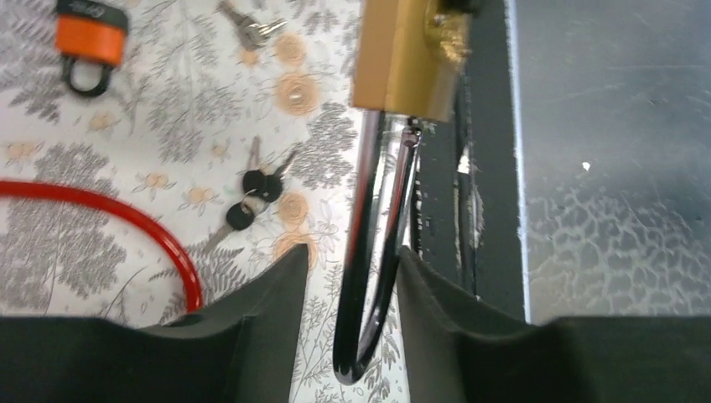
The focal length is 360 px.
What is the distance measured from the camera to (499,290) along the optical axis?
381 millimetres

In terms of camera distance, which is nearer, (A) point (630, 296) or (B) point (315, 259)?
(B) point (315, 259)

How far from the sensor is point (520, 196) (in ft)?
1.29

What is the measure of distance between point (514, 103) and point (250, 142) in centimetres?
28.6

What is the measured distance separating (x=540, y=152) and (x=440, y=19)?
376mm

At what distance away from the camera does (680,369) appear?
0.102ft

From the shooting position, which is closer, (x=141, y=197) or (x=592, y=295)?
(x=141, y=197)

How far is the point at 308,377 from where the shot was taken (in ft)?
1.07

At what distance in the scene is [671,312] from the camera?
1.480 feet

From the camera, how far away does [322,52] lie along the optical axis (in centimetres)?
34.3

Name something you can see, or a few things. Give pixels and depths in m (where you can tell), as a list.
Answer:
- chrome shackle (373, 252)
- orange padlock (88, 42): 0.272 m

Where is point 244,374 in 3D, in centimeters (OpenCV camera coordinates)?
(-2.2, 3.3, 7.0)

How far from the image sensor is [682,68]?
476 millimetres

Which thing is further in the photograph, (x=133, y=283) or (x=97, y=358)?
(x=133, y=283)

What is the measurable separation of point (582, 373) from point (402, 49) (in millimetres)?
63

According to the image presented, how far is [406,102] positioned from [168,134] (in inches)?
11.24

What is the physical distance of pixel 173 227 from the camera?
30.1 centimetres

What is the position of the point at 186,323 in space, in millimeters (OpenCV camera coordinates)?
(-34, 24, 72)
